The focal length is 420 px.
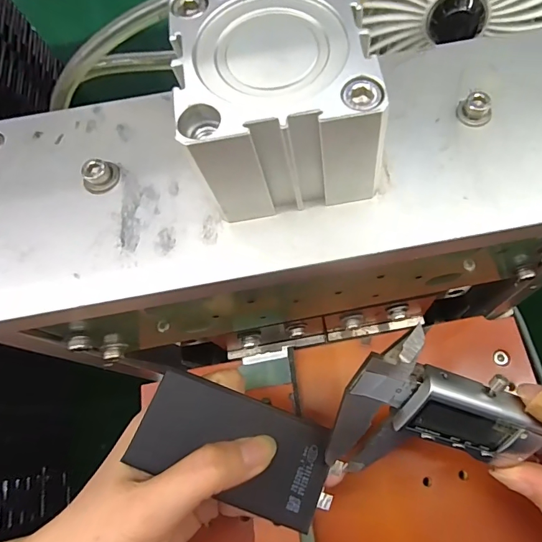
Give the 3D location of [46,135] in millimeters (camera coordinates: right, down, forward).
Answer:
(-80, -49, 163)

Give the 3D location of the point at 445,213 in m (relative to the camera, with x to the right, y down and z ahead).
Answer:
(0.057, -0.018, 0.128)

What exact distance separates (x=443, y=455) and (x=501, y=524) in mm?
42

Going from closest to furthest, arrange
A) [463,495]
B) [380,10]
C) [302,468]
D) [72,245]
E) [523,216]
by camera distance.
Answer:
[523,216] → [72,245] → [302,468] → [463,495] → [380,10]

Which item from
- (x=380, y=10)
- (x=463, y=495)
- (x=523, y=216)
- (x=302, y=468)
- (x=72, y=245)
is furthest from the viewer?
(x=380, y=10)

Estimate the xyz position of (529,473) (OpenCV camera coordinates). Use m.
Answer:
(0.108, 0.084, 0.161)

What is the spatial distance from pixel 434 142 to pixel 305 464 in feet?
0.481

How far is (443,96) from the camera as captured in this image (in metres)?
0.143

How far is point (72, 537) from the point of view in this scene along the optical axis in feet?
0.577

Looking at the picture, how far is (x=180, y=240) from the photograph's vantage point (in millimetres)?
139

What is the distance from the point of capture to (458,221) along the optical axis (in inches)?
4.95

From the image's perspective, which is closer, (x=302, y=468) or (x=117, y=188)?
(x=117, y=188)

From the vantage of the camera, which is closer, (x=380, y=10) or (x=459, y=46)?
(x=459, y=46)

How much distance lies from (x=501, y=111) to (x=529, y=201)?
3.7cm

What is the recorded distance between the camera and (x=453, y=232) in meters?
0.125

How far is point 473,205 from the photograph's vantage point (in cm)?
12.6

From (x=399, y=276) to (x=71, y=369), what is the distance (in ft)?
0.977

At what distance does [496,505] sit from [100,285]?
22.1 cm

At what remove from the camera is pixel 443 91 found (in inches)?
5.66

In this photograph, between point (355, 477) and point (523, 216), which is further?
point (355, 477)

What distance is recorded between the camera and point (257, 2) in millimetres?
116

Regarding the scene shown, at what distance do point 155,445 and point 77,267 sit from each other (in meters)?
0.092

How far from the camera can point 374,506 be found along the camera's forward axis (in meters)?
0.218
